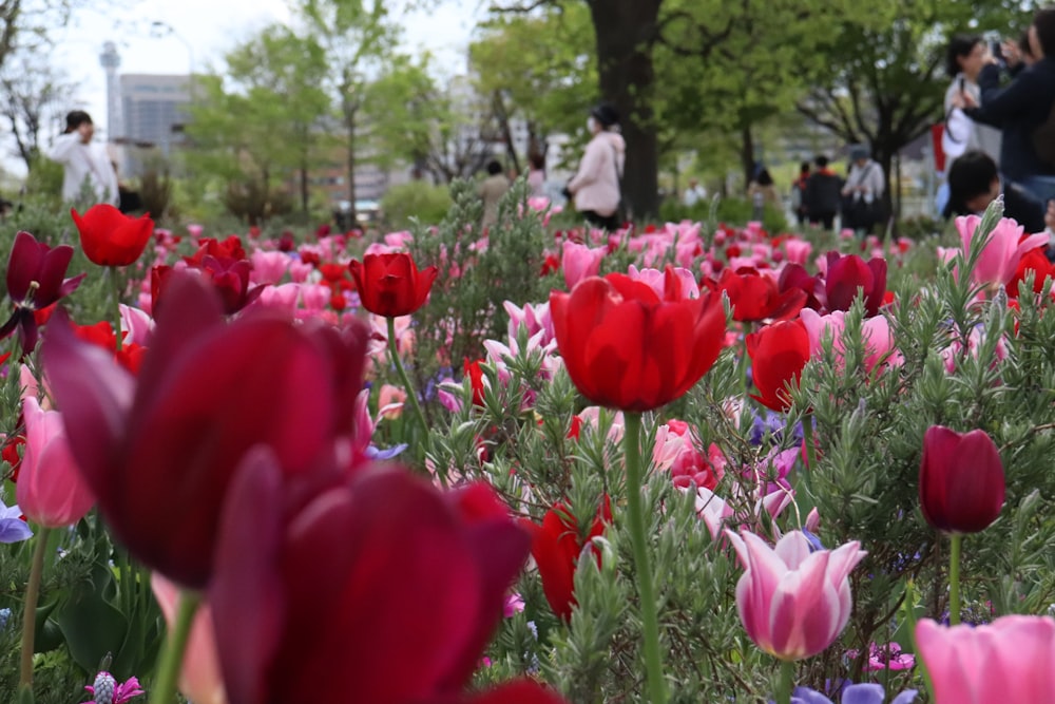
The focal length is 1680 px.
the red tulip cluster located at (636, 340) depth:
29.5in
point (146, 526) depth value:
26.0in
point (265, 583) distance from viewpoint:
25.6in
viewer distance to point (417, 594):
25.7in
